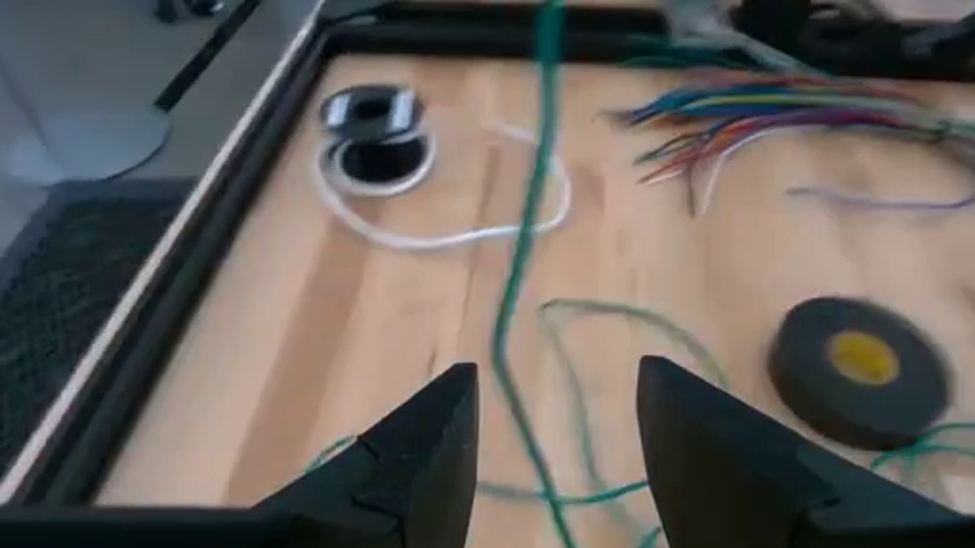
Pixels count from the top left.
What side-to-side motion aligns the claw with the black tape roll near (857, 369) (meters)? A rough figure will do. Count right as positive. 0.15
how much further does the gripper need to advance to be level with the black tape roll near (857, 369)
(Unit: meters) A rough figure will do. 0.15
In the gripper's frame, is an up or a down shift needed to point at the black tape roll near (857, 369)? down
